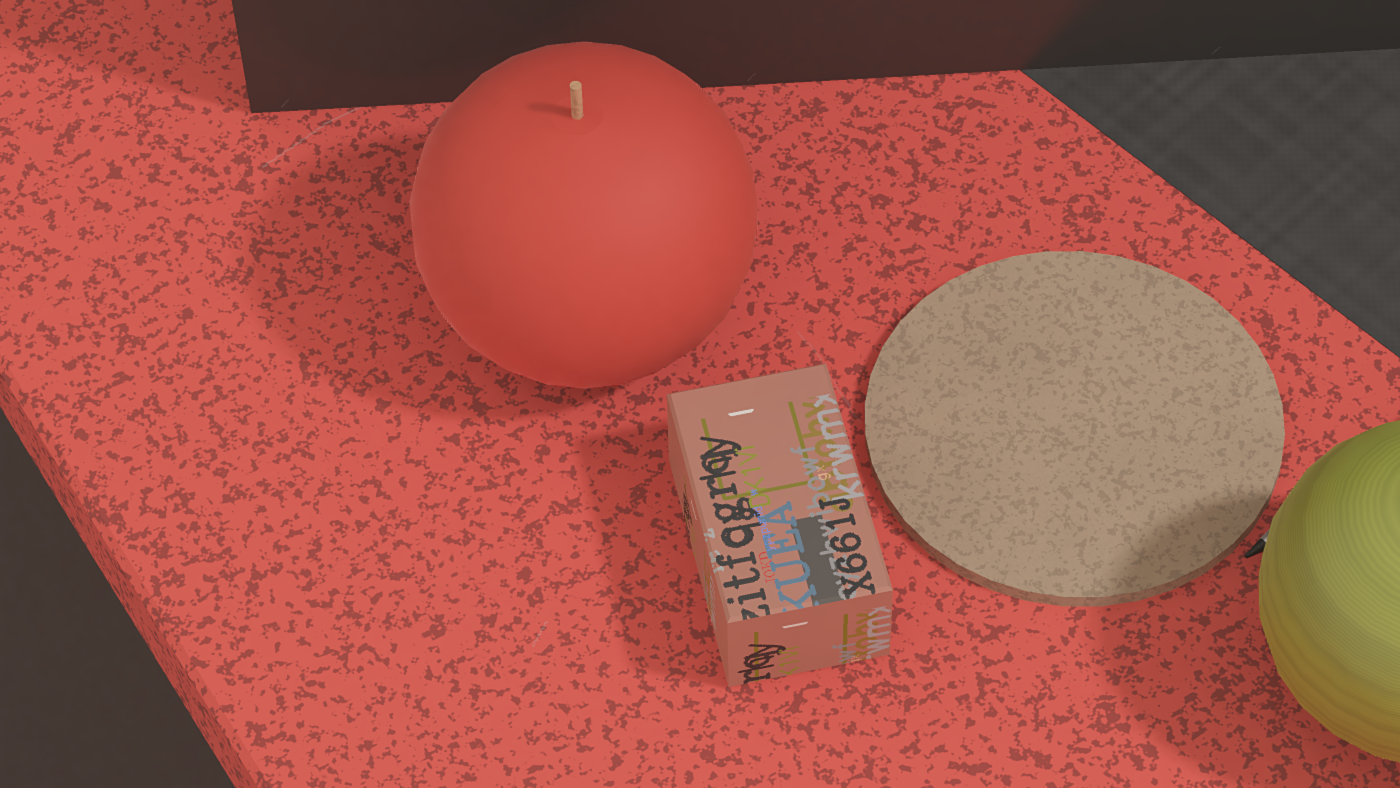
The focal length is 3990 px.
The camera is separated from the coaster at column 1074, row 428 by 35 in.
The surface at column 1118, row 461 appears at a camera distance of 35 in.
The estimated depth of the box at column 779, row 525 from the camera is 34 in.
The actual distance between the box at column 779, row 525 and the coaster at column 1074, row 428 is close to 3 in.
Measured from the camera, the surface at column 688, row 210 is 34 in away.
